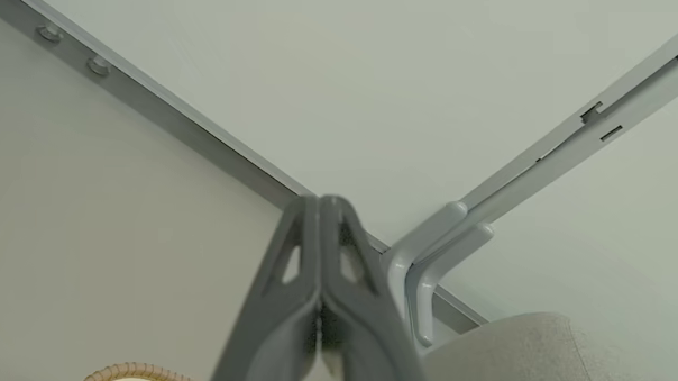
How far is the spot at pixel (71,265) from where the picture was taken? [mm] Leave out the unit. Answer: 615
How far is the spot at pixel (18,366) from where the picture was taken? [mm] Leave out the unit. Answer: 512
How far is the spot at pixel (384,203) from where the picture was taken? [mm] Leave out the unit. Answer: 940
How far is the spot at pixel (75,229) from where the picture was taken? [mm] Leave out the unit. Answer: 646
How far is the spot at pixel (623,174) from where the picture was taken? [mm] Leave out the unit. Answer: 893
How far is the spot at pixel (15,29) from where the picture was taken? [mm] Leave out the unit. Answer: 773
